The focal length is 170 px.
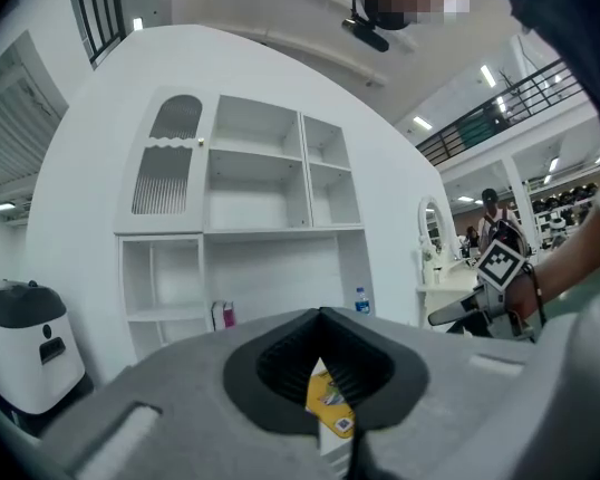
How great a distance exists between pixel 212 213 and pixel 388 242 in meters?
1.14

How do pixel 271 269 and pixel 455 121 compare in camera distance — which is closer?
pixel 271 269

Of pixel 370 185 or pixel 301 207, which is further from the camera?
pixel 370 185

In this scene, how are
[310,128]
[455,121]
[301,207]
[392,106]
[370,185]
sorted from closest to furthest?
[301,207] → [310,128] → [370,185] → [455,121] → [392,106]

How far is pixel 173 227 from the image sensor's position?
46.4 centimetres

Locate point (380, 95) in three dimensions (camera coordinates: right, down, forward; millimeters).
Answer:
(2181, -4084, 3437)

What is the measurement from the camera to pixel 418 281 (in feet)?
4.08

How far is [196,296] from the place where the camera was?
0.69 m

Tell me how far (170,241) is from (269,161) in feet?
1.60

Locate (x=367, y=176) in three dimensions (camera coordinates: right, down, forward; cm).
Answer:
(50.6, -47.9, 115.4)

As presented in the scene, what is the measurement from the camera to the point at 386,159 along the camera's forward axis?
1.31 m

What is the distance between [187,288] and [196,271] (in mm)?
85

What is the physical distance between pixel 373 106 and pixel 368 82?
2.430 feet

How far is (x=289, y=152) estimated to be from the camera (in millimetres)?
828

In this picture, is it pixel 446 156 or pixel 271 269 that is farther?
pixel 446 156

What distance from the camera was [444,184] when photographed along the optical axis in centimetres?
324.8

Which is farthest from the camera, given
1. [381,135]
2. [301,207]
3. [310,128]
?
[381,135]

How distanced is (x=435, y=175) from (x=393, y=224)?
1.39 meters

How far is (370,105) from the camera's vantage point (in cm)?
378.1

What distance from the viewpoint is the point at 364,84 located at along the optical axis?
130.20 inches

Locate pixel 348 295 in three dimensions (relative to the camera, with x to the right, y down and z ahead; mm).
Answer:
(277, 327, 936)

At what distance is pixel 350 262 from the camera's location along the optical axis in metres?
0.90

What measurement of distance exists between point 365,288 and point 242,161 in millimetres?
830
